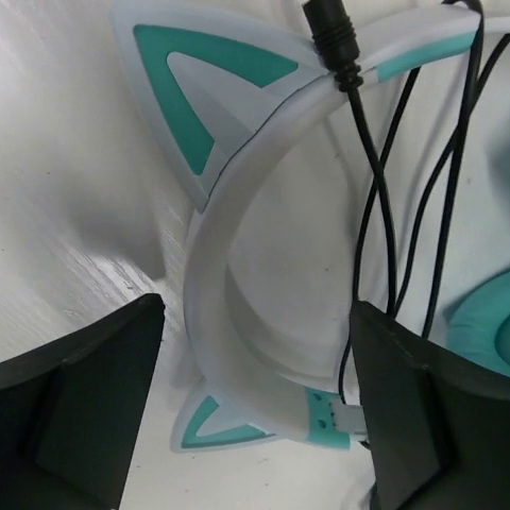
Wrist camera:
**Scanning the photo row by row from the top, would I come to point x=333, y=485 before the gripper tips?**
No.

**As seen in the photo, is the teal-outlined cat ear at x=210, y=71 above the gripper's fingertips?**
Yes.

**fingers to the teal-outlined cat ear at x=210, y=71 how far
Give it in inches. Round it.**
The teal-outlined cat ear at x=210, y=71 is 3 in away.

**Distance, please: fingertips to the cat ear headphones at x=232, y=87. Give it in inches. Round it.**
Close to 3 in.

